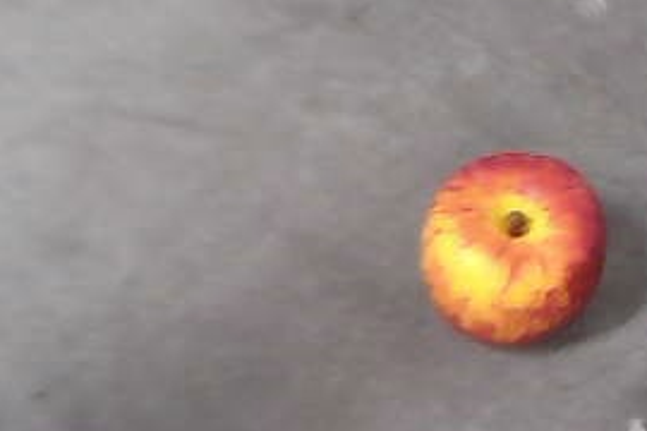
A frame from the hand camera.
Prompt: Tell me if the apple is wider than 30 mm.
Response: yes

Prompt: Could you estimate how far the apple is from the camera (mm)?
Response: around 396 mm

